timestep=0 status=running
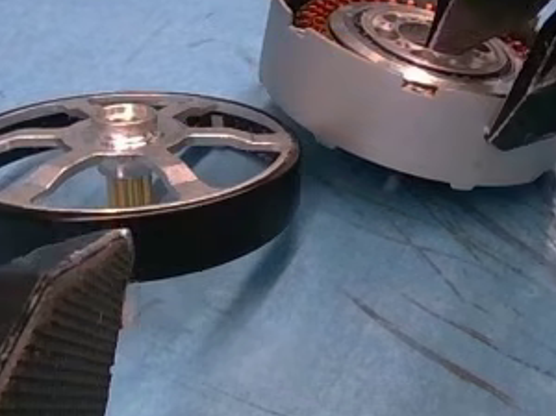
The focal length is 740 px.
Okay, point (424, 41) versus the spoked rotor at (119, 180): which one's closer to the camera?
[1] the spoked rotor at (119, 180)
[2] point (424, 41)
1
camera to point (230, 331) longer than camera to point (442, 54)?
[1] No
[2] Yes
1
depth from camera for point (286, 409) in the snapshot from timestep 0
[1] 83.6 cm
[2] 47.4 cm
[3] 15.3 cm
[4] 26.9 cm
3
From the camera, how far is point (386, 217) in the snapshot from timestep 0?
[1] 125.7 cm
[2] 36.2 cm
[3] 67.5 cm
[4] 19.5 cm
4
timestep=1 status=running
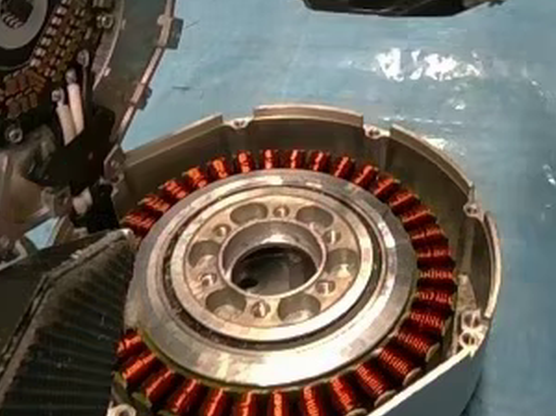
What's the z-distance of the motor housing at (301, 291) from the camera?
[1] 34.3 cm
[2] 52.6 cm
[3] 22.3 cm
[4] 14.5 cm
4
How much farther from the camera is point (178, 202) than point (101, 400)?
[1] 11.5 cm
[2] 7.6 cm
2
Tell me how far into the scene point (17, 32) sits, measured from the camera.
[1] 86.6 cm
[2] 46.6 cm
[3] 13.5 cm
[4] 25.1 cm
3
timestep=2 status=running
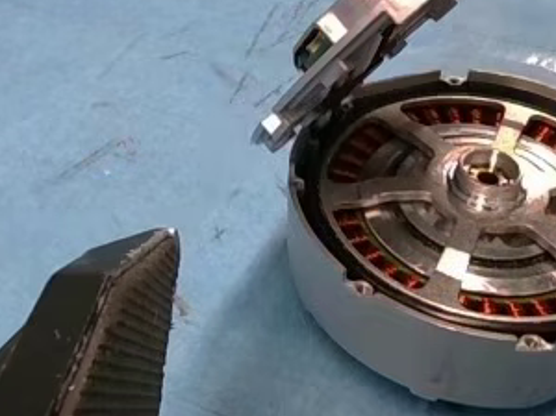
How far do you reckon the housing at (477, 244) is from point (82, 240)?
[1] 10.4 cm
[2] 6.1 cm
1
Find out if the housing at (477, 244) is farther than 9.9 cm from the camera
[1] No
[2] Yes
2
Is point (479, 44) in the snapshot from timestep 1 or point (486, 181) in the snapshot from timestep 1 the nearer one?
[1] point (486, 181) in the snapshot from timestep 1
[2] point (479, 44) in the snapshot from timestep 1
1
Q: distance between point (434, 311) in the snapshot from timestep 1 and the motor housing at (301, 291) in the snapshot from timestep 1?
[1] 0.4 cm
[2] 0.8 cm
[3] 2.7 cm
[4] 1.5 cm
3
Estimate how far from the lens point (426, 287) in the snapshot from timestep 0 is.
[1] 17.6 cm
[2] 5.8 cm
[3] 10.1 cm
1
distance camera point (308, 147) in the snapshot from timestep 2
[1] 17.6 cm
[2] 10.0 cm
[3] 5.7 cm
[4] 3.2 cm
1
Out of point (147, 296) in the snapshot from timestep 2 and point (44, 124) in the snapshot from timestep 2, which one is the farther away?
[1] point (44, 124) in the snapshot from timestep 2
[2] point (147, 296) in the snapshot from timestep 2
1
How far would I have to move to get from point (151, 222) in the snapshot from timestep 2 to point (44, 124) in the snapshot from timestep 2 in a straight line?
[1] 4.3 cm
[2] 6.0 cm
2
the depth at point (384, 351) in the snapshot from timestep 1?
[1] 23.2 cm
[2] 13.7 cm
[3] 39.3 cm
2
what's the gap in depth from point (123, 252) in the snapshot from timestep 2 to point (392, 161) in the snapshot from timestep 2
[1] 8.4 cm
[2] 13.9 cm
1
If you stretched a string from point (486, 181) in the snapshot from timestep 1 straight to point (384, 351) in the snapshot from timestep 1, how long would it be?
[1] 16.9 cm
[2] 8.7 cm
2
